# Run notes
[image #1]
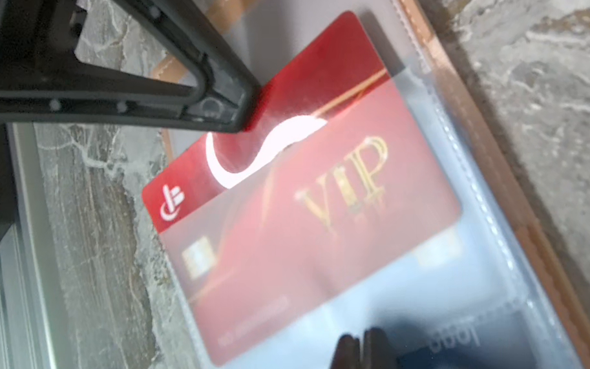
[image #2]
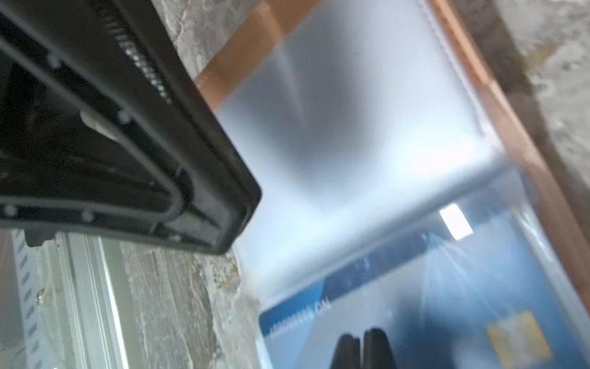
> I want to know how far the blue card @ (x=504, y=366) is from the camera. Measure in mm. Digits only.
87
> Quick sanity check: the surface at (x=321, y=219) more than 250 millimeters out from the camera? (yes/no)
No.
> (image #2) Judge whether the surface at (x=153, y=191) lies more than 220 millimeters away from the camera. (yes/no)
No.
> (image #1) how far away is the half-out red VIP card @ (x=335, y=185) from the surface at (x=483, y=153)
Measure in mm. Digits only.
35
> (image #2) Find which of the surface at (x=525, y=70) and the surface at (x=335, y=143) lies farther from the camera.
surface at (x=335, y=143)
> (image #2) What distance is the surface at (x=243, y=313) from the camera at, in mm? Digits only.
171
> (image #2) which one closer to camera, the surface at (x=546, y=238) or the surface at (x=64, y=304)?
surface at (x=546, y=238)
